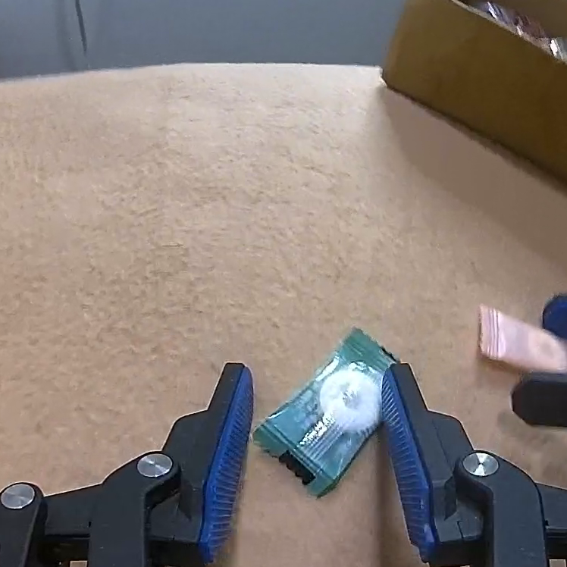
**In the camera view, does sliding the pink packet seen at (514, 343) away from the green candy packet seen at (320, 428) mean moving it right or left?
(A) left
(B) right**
B

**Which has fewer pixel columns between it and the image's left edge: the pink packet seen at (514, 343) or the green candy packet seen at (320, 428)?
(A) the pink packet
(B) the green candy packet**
B

